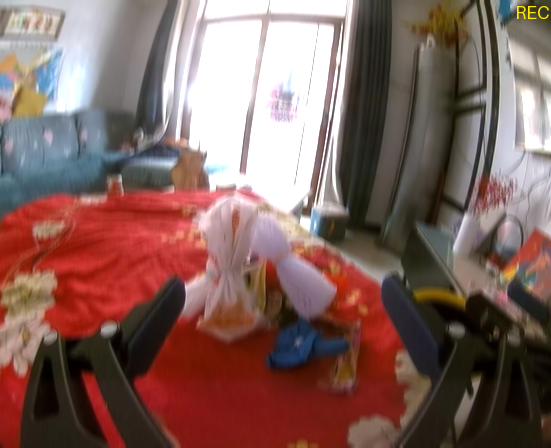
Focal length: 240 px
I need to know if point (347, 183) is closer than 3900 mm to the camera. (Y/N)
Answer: Y
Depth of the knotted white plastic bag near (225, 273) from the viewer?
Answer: Its depth is about 269 mm.
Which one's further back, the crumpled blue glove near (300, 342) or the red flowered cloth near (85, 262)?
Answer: The red flowered cloth, it's more distant.
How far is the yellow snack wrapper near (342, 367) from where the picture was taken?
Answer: Close to 220 mm.
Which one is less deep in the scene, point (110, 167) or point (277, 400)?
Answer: The nearer one is point (277, 400).
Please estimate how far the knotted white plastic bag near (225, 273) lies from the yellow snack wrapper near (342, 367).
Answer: That's roughly 170 mm.
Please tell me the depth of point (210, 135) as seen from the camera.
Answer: 2609 mm or so.
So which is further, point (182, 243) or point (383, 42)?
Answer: It would be point (383, 42).
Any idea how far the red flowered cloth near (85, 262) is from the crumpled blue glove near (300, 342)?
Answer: 367 mm
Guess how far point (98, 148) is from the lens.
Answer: I'd estimate 2076 mm.
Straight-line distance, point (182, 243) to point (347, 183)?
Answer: roughly 1822 mm
